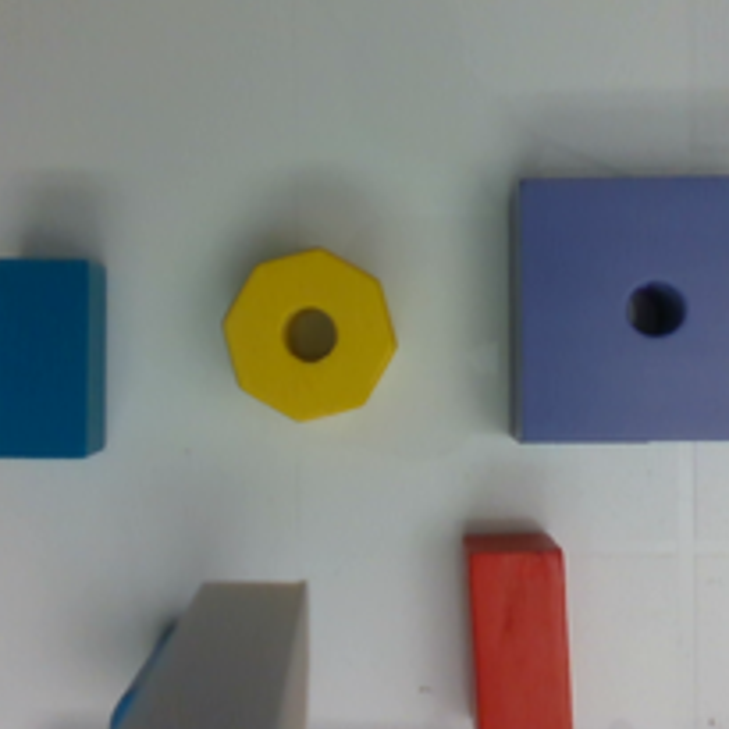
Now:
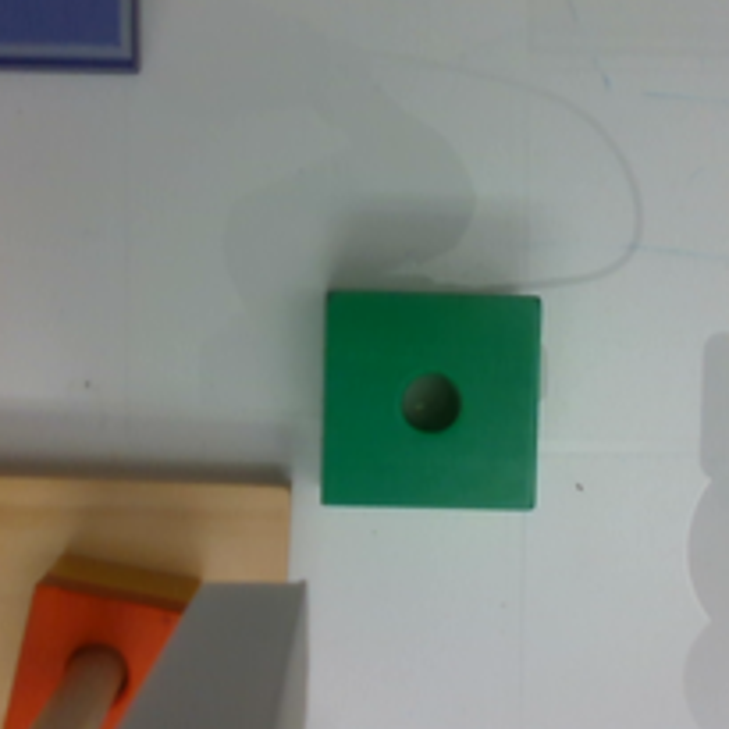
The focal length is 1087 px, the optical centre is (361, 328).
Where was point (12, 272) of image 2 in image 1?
[643, 619]
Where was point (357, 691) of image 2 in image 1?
out of view
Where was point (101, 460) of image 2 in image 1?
out of view
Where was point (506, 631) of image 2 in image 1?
out of view
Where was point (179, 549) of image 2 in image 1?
out of view
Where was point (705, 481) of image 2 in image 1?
out of view
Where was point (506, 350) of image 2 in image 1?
out of view
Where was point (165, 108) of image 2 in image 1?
out of view
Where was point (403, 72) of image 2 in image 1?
out of view
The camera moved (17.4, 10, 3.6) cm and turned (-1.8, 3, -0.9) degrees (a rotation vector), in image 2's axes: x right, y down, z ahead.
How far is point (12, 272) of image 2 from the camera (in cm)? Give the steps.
Match in image 1: (643, 619)
Lens distortion: small
Corrected for the turn = (643, 619) rotated by (1.8, -3, 0.9) degrees = (577, 583)
Parallax in x = 577 - 12 = 565 px
Pixels from centre = 577 - 361 = 216 px
Depth = (focal length * move right - pixels from centre * move ahead) / parallax = (1087 * 17.4 - 216 * 3.6) / 565 = (18913.8 - 777.6) / 565 = 18136.2 / 565 = 32.1 cm
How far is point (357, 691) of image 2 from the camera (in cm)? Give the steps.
Match in image 1: out of view, so can't triangulate
Estimated depth ~ 33.2 cm
